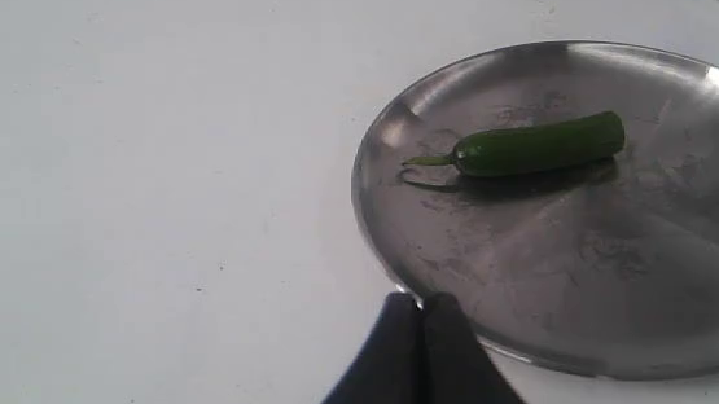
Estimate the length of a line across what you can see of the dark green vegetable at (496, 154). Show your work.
Actual span ≈ 12.9 cm
Opposite edges: (402, 170), (624, 134)
Apparent span = √((624 - 402)² + (170 - 134)²) = 225 px
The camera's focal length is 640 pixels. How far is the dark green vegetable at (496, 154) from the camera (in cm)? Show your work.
Depth = focal length · actual span / apparent span = 640 · 12.9 / 225 = 36.7 cm
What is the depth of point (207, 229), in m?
0.346
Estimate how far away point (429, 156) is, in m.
0.382
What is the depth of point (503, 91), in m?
0.425
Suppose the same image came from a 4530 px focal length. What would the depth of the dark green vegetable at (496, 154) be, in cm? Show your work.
Depth = focal length · actual span / apparent span = 4530 · 12.9 / 225 = 259.7 cm
